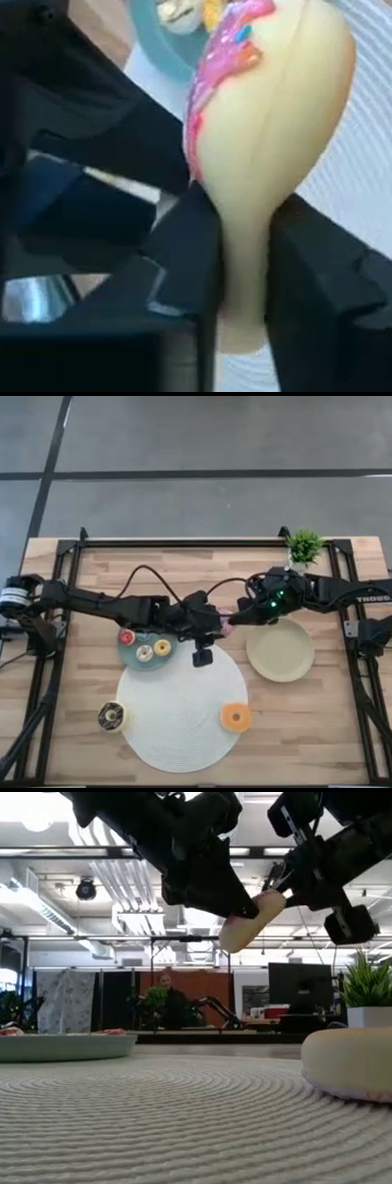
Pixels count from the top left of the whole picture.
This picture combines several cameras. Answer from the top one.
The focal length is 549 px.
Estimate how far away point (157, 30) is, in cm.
40.8
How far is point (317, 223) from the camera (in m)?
0.084
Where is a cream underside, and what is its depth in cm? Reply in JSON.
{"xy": [273, 103], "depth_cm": 9.1}
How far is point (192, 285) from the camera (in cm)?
6.4
